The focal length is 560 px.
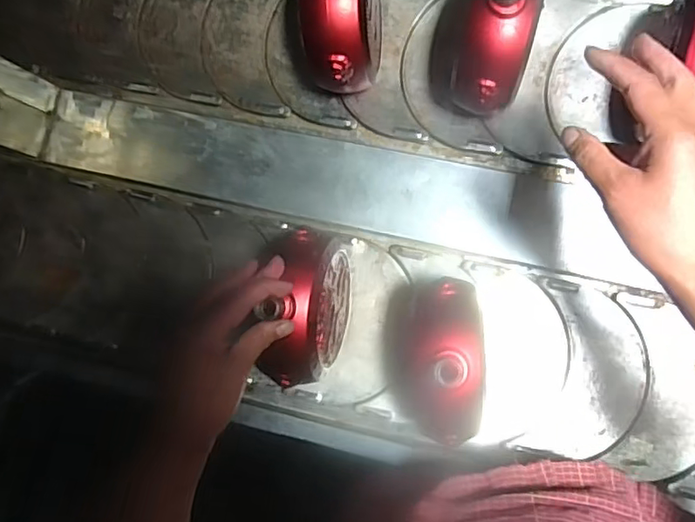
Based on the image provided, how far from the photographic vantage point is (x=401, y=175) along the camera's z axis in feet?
1.859

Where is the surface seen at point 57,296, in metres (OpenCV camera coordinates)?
(-0.318, 0.039, 0.648)

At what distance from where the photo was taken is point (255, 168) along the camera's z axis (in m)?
0.604

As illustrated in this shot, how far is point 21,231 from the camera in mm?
660

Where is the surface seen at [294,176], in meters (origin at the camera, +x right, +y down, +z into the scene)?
(-0.054, -0.088, 0.595)

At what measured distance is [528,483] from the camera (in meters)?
0.418

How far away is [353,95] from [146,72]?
0.241m

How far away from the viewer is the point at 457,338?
0.463 metres

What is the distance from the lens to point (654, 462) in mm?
520

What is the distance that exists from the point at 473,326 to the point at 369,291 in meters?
0.149

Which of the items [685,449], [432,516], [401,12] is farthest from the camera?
[401,12]

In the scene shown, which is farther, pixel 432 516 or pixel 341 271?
pixel 341 271

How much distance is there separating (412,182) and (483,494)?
0.974ft

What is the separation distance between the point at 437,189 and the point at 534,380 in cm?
21.3

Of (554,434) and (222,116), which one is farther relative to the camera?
(222,116)

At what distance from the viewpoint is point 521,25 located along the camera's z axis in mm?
445

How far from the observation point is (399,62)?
0.590 metres

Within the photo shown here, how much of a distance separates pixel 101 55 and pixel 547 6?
0.486 meters

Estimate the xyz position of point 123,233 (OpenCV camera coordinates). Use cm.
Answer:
(-24.5, -3.0, 64.1)

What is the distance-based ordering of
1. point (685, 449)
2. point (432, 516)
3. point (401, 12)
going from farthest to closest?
point (401, 12), point (685, 449), point (432, 516)

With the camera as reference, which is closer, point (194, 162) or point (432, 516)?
point (432, 516)

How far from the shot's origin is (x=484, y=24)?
0.447m

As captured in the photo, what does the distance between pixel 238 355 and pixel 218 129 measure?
0.935 feet
